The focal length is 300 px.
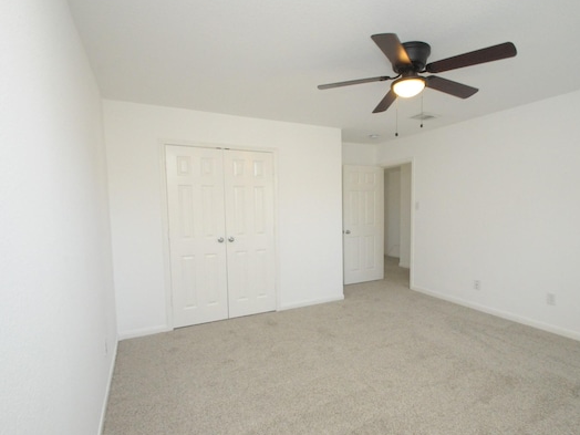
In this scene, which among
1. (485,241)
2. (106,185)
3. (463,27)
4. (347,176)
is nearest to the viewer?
(463,27)

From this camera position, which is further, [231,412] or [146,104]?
[146,104]

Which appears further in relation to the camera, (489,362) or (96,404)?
(489,362)

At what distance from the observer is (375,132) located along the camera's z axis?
446 centimetres

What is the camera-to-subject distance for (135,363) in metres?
2.74

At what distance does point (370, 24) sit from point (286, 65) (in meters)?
0.76

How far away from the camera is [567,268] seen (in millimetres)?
2882

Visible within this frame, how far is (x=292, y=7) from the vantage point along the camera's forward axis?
1691mm

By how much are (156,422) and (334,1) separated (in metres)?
2.76

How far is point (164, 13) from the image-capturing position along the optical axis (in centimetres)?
177

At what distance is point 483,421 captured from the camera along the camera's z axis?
1.81 m

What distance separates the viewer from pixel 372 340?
3.00 metres

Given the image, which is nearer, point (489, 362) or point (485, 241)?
point (489, 362)

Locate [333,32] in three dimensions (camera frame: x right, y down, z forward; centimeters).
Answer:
(29, -117, 191)

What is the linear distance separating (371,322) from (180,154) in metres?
2.92

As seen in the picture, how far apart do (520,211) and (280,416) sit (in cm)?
333

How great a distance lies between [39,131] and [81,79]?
1193 millimetres

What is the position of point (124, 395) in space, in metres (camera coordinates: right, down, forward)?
(-1.21, 1.32, 2.29)

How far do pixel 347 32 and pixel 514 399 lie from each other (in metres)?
2.75

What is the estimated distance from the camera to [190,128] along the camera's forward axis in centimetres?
348

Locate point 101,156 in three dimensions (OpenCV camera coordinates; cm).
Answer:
(-166, -54, 280)

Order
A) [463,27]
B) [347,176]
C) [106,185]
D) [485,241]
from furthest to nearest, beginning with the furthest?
1. [347,176]
2. [485,241]
3. [106,185]
4. [463,27]

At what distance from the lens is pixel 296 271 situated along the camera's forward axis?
13.4 feet
